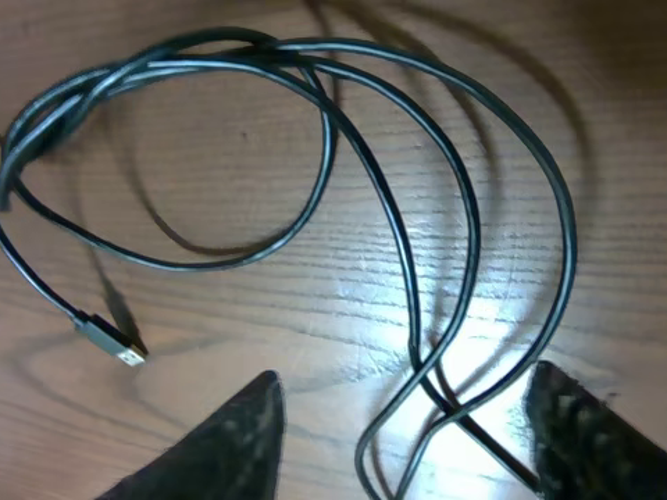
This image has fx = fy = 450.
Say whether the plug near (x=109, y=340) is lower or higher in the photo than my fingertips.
higher
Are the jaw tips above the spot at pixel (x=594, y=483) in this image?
yes
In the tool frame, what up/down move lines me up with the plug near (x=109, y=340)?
0.083 meters down
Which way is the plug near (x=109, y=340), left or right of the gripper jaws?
left
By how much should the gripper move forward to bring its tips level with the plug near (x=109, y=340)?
approx. 0.137 meters
